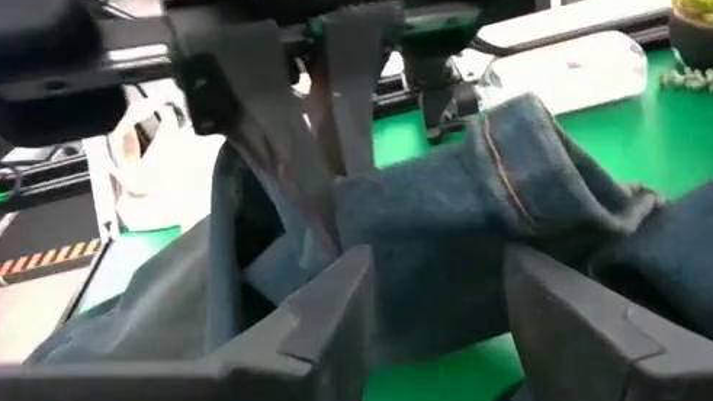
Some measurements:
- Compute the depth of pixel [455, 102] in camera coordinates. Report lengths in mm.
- 507 mm
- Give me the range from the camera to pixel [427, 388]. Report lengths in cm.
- 29.4 cm
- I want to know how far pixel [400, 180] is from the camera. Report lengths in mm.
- 140 mm
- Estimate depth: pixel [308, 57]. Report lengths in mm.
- 171 mm
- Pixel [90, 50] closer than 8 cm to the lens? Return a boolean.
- False
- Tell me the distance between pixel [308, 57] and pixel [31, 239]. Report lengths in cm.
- 251.4 cm
